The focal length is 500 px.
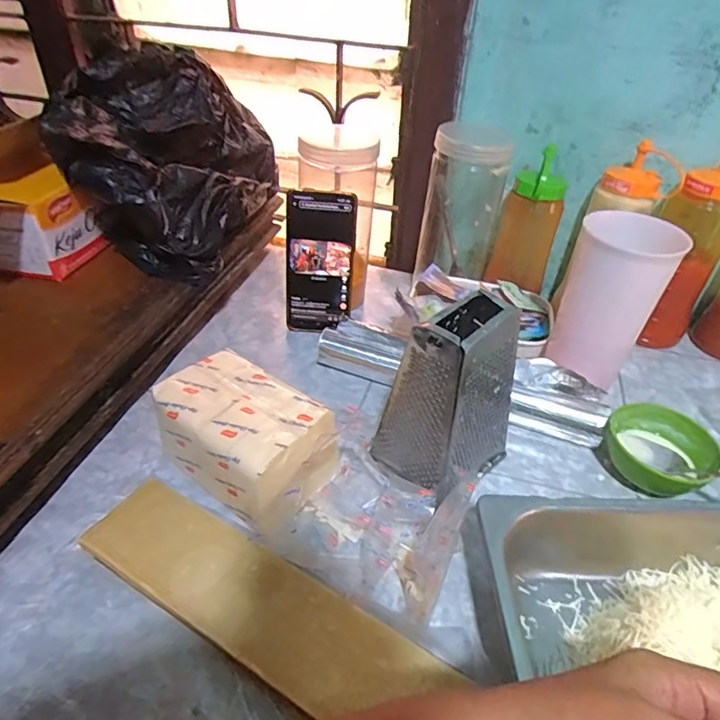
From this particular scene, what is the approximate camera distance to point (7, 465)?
0.362 m

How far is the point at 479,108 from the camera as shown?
601 mm

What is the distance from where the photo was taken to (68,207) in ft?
1.690

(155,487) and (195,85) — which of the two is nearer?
(155,487)

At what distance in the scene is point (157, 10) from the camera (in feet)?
2.258

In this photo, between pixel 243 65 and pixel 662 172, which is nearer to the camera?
pixel 662 172

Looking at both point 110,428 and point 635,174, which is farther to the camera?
point 635,174

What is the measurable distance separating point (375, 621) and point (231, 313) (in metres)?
0.414

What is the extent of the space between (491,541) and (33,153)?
0.566 m

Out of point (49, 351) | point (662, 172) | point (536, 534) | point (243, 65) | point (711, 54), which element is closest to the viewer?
point (536, 534)

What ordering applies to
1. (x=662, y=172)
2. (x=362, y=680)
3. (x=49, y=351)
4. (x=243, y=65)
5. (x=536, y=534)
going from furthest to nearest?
(x=243, y=65)
(x=662, y=172)
(x=49, y=351)
(x=536, y=534)
(x=362, y=680)

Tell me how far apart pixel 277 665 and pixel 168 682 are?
7.1 centimetres

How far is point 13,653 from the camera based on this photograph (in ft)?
1.090

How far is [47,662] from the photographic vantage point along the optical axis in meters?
0.329

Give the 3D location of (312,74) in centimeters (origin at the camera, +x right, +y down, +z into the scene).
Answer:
(-6.7, -40.0, 70.7)

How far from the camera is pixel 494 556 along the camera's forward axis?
34.5 centimetres

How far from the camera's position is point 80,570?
0.378 meters

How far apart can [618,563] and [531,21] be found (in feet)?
1.772

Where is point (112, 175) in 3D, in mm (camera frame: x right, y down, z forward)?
(-229, -171, 468)

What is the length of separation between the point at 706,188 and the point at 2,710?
74.8cm

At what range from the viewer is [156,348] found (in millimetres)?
526

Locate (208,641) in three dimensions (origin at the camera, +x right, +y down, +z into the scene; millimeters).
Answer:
(-101, 188, 337)

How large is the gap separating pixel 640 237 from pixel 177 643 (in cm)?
48.6
